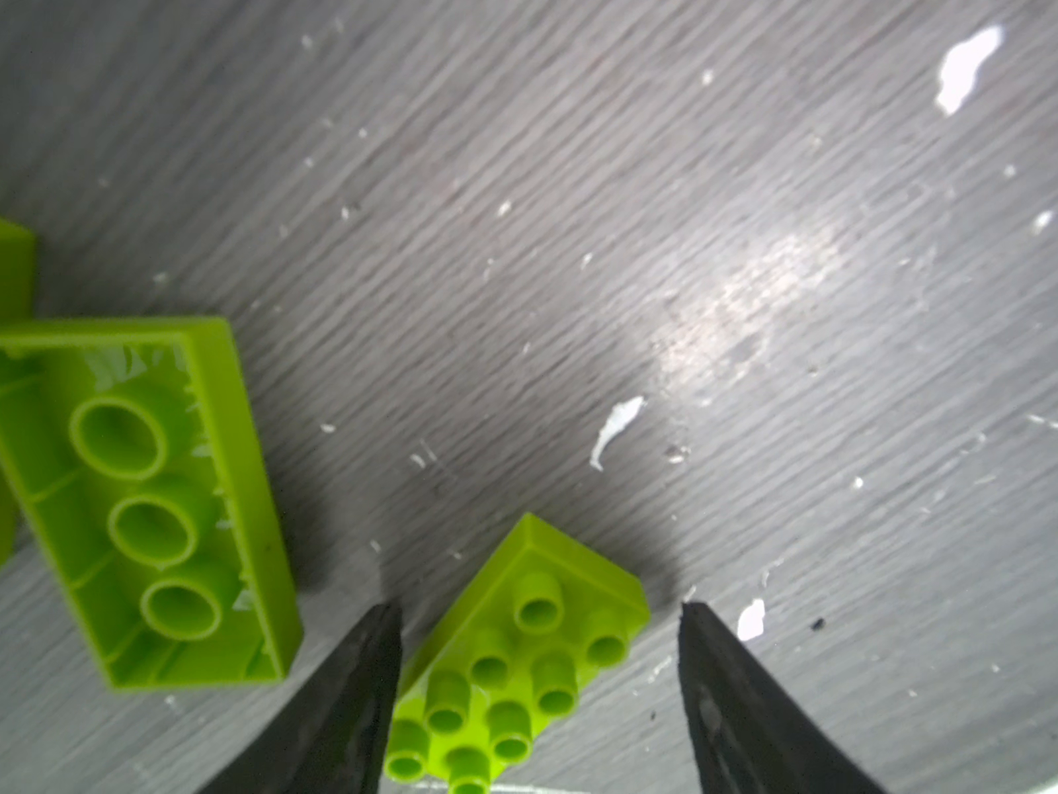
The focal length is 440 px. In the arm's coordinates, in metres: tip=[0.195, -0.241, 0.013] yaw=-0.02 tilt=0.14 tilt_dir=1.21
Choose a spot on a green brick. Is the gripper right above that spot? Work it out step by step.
Green brick: at (110, 406)
Spot straight below the gripper: (530, 635)
Gap right in the image: about -0.065 m
Gap up in the image: about 0.053 m
Image right, in the arm's axes = (cos(yaw), sin(yaw)) = (cos(-0.02), sin(-0.02)) = (1.000, -0.020)
Image up, in the arm's axes = (-sin(yaw), cos(yaw)) = (0.020, 1.000)
Move = gap right * image right + gap up * image up = -0.065 * (1.000, -0.020) + 0.053 * (0.020, 1.000) = (-0.064, 0.054) m
Target = tip + move = (0.195, -0.241) + (-0.064, 0.054) = (0.131, -0.187) m
Length of the move = sqrt((-0.064)^2 + 0.054^2) = 0.084 m
Lined up (within 0.02 m)? 0.084 >= 0.02, so no
